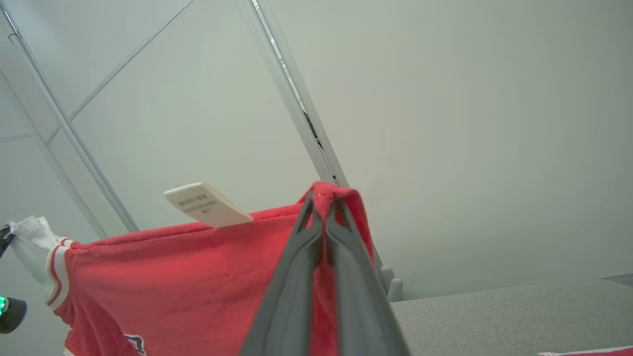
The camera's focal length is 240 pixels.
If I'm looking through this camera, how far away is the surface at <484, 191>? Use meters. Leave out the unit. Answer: 0.666
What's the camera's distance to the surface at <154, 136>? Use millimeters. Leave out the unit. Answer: 861
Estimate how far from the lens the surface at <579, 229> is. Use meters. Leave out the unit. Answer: 0.622
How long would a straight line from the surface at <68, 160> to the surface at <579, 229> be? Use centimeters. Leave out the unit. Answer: 182.8
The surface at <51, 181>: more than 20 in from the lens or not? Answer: Yes.
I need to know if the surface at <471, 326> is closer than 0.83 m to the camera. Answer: Yes.
